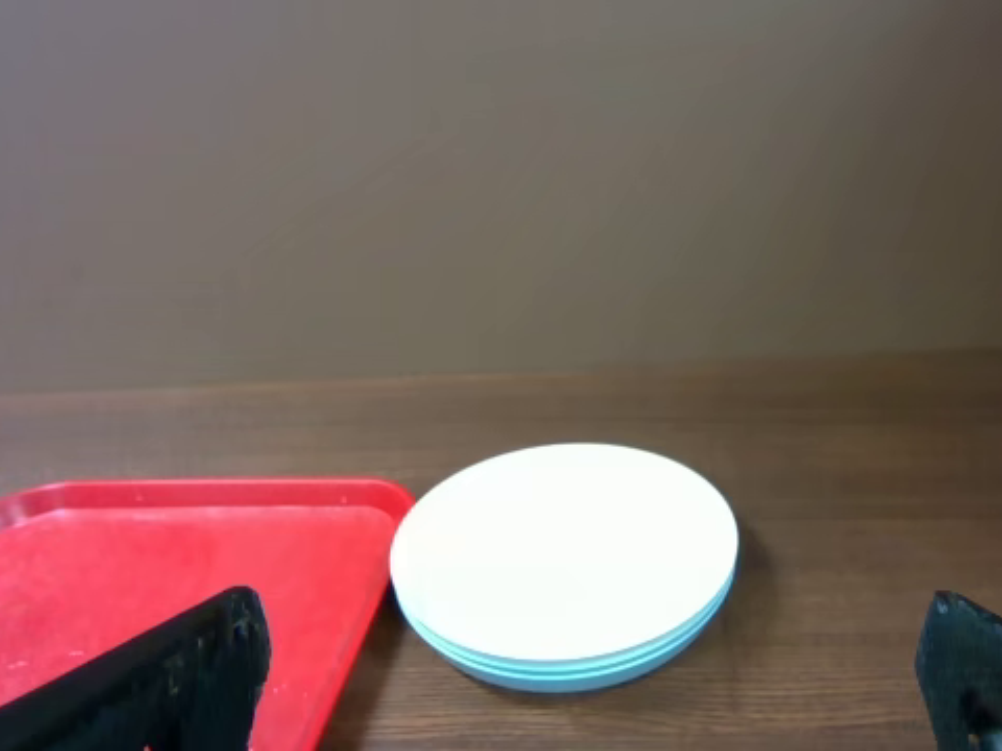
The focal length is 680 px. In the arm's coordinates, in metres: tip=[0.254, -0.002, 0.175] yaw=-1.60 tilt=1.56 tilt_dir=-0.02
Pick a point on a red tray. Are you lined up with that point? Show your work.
Red tray: pixel (78, 562)
Going straight down, the gripper lands: below the picture
Error right in the picture ~ -0.317 m
Error up in the picture ~ 0.239 m
Picture right, in the arm's axes = (cos(yaw), sin(yaw)) = (cos(-1.60), sin(-1.60)) = (-0.029, -1.000)
Picture up, in the arm's axes = (-sin(yaw), cos(yaw)) = (1.000, -0.029)
Move = error right * picture right + error up * picture up = -0.317 * (-0.029, -1.000) + 0.239 * (1.000, -0.029) = (0.248, 0.310) m
New position = tip + move = (0.254, -0.002) + (0.248, 0.310) = (0.502, 0.308) m
Length of the move = sqrt(0.248**2 + 0.310**2) = 0.397 m
Lined up (within 0.02 m)? 0.397 >= 0.02, so no
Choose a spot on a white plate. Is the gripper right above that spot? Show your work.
White plate: pixel (564, 551)
Going straight down, the gripper lands: below the picture
Error right in the picture ~ -0.026 m
Error up in the picture ~ 0.224 m
Picture right, in the arm's axes = (cos(yaw), sin(yaw)) = (cos(-1.60), sin(-1.60)) = (-0.029, -1.000)
Picture up, in the arm's axes = (-sin(yaw), cos(yaw)) = (1.000, -0.029)
Move = error right * picture right + error up * picture up = -0.026 * (-0.029, -1.000) + 0.224 * (1.000, -0.029) = (0.225, 0.020) m
New position = tip + move = (0.254, -0.002) + (0.225, 0.020) = (0.479, 0.018) m
Length of the move = sqrt(0.225**2 + 0.020**2) = 0.226 m
Lined up (within 0.02 m)? 0.226 >= 0.02, so no
